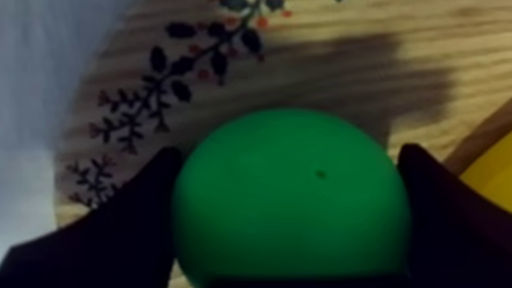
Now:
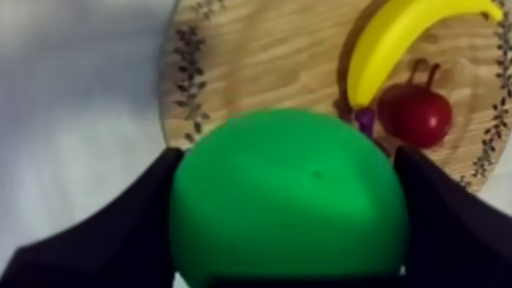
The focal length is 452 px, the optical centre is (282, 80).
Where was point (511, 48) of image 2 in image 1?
out of view
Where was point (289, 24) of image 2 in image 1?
hidden
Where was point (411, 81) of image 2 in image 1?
out of view
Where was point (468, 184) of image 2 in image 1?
out of view
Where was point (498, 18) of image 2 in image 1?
out of view
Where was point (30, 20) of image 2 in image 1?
out of view
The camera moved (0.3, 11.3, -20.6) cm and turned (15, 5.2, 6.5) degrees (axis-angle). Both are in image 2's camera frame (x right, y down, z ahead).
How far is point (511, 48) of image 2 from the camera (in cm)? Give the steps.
In image 1: out of view, so can't triangulate
Depth ≈ 40.7 cm
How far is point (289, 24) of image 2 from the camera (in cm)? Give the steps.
In image 1: hidden, so can't triangulate
Depth ≈ 35.9 cm
